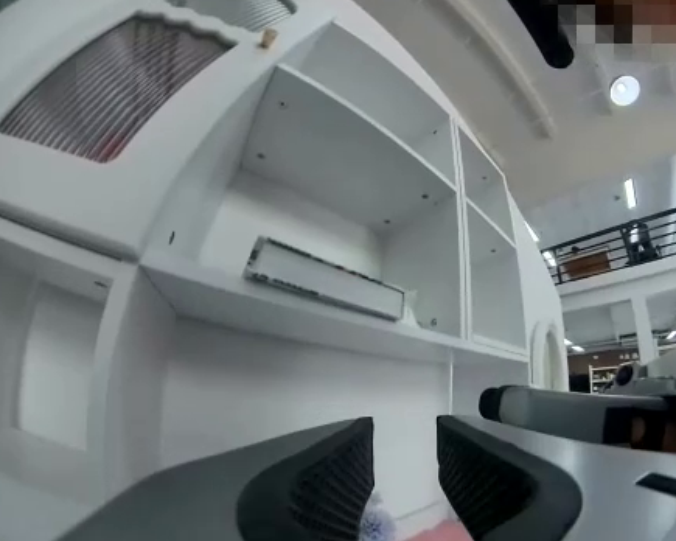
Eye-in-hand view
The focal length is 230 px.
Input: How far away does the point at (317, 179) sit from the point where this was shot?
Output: 48.4 cm
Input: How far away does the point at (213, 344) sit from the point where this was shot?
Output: 36.9 cm
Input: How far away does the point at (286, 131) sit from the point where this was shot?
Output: 39.1 cm
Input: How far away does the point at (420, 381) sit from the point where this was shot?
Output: 53.8 cm
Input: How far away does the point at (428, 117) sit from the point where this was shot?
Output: 57.1 cm
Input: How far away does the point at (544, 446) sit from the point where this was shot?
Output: 4.0 cm
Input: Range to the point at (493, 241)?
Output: 53.0 cm
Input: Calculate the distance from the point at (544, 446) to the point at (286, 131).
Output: 48.0 cm
